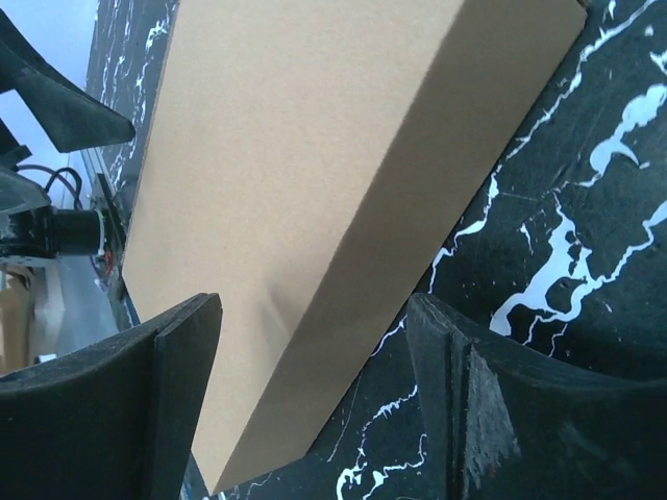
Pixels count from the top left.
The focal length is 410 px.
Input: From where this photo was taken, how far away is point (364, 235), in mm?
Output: around 143 mm
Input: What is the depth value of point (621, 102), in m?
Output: around 0.129 m
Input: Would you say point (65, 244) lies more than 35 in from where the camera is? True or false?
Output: false
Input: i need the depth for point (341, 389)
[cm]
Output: around 21.4 cm
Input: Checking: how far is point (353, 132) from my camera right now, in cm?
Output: around 13.3 cm
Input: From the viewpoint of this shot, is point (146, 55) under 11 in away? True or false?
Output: false
